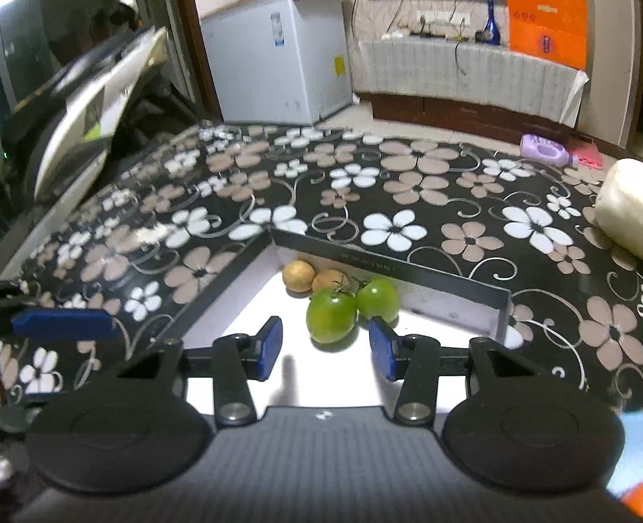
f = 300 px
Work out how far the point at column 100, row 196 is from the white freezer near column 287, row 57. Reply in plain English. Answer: Straight line: 142.4 centimeters.
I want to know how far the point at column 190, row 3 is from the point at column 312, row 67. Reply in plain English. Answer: Close to 105.0 centimeters.
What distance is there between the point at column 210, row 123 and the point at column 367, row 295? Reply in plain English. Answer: It's about 60.4 centimeters.
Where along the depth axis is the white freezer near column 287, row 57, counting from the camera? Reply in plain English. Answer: It's roughly 142.3 centimeters from the lens.
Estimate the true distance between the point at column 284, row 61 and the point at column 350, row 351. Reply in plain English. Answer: The distance is about 174.4 centimeters.
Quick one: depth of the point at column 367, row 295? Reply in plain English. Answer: Around 18.0 centimeters.
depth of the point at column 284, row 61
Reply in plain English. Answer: Close to 145.1 centimeters.
